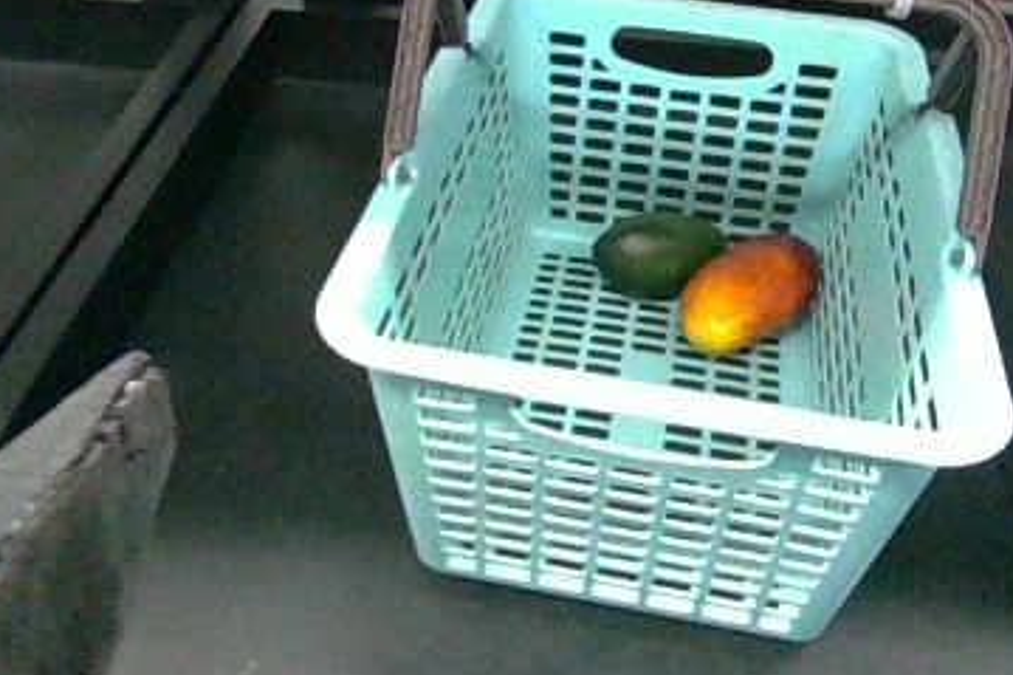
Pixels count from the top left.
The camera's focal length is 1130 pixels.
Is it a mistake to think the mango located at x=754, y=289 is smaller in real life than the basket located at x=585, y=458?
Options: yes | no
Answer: no
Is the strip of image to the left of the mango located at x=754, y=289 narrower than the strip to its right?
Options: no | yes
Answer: no
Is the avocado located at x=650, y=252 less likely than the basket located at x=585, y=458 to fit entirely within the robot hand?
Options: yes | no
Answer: no
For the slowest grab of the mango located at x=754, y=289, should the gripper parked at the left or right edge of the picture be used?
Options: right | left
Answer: left
